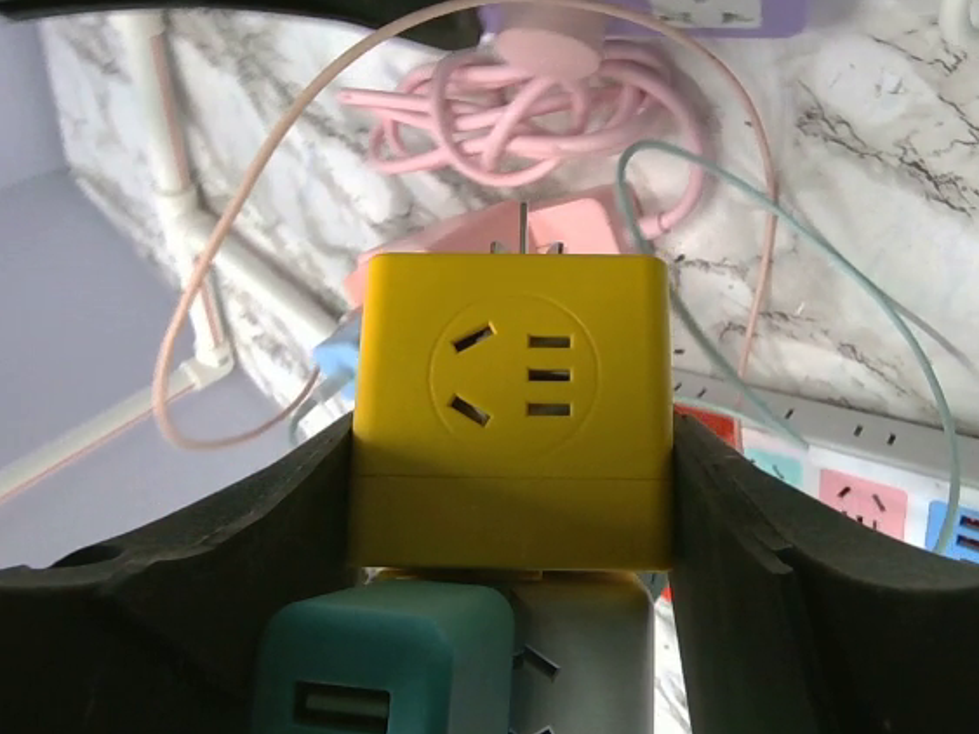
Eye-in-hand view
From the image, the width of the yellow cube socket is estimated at 2 inches.
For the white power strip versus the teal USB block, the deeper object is the white power strip.
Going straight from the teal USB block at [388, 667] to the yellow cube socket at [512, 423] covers 2 inches.
